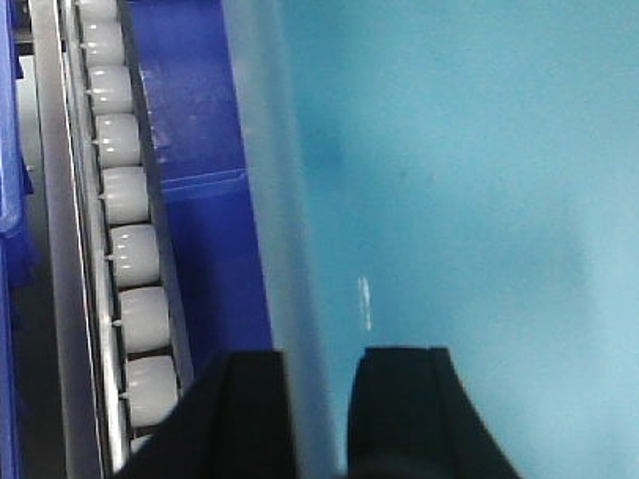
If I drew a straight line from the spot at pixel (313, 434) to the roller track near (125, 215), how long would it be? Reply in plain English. I get 13.2 inches.
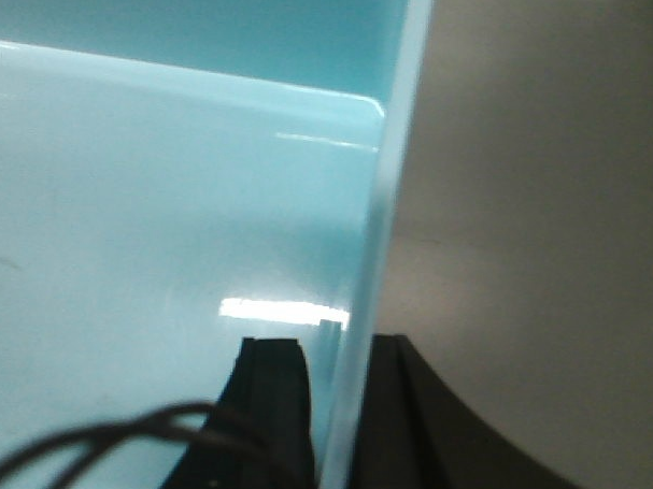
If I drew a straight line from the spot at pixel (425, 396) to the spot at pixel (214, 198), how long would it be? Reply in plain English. I get 4.8 inches.
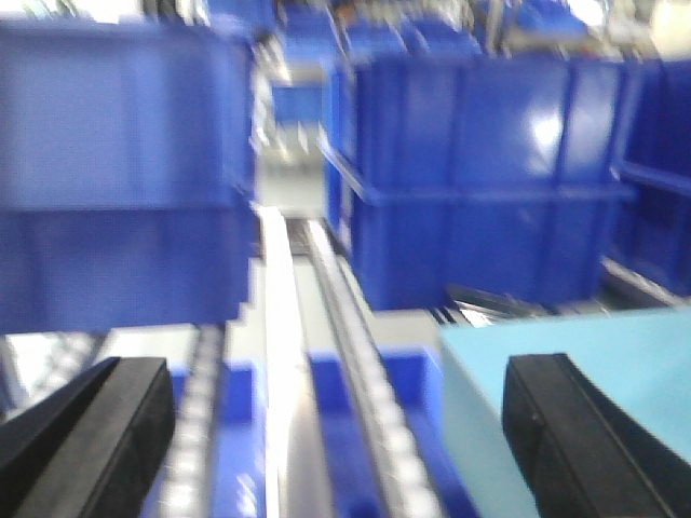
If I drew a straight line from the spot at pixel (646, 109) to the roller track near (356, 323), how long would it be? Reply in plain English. I get 22.4 inches.
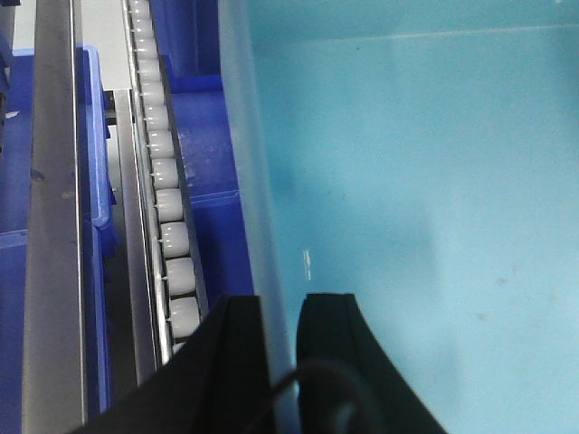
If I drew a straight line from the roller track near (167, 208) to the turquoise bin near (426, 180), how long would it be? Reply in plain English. I get 10.5 inches.
